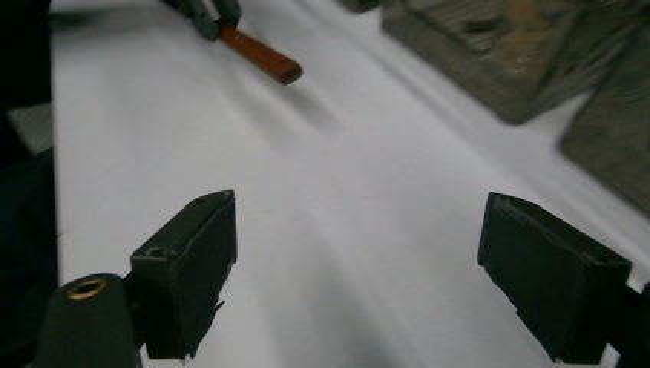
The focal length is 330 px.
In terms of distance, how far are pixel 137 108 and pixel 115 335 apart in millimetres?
242

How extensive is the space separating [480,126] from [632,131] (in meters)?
0.071

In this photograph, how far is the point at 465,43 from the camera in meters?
0.204

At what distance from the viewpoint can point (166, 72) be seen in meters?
0.274

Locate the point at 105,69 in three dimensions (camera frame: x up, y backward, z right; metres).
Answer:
(0.099, -0.285, -0.189)

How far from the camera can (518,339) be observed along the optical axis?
134 mm

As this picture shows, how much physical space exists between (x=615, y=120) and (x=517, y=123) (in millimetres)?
51

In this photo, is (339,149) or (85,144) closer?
(339,149)

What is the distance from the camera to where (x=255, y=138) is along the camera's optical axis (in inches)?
8.55

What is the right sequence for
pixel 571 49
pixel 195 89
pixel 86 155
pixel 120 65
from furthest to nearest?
pixel 120 65 → pixel 195 89 → pixel 86 155 → pixel 571 49

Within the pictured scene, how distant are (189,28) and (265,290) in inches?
10.82

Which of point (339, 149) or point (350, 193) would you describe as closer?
point (350, 193)

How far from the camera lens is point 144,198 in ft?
0.643

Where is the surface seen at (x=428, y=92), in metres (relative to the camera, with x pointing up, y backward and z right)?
(0.063, -0.228, 0.071)

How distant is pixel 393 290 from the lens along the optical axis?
150mm

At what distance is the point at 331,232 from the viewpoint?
171mm

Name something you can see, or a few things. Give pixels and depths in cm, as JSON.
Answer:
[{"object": "handle", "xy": [261, 54], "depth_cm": 20.5}]

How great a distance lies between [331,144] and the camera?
20.8 centimetres
